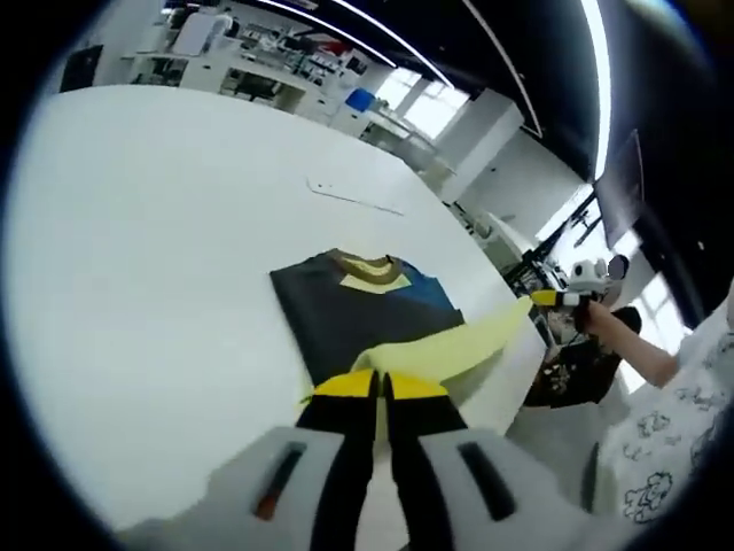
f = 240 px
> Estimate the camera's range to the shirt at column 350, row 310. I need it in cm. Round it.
Maybe 31 cm.
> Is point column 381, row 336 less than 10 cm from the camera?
no
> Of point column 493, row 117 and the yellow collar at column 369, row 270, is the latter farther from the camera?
no
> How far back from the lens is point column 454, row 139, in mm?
That's 4038 mm.
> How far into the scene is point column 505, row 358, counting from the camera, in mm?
Maybe 471 mm.
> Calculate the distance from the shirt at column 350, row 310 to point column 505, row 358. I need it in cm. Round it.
It comes to 39 cm.
